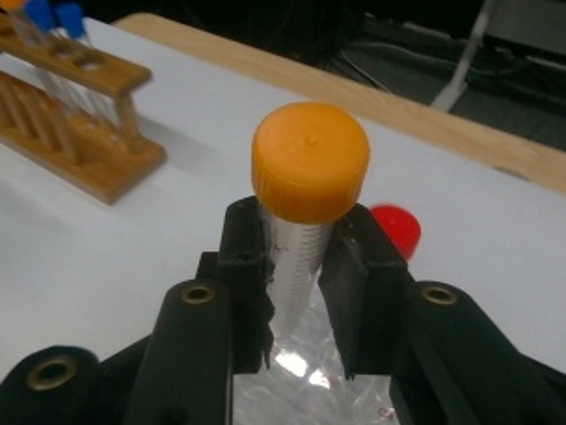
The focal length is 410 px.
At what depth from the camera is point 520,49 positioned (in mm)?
1809

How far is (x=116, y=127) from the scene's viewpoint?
341 millimetres

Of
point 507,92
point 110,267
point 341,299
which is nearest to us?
point 341,299

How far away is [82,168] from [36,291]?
0.343ft

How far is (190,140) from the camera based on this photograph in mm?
368

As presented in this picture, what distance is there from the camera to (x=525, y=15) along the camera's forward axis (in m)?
1.40

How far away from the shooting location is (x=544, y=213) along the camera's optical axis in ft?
1.10

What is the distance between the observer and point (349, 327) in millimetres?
82

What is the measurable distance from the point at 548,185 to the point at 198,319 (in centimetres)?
41.8

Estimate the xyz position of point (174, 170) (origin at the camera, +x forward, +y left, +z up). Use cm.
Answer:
(33.9, 9.3, 3.6)

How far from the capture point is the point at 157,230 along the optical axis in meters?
0.29

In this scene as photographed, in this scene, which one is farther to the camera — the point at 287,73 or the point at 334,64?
the point at 334,64

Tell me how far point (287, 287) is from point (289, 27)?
1.57 meters

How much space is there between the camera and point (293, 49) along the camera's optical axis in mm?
1563

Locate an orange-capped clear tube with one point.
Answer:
(309,174)

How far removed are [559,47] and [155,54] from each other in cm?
146.8

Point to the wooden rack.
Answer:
(47,118)

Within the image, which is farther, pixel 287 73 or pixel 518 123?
pixel 518 123

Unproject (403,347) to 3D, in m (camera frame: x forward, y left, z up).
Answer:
(0.077, -0.022, -0.025)
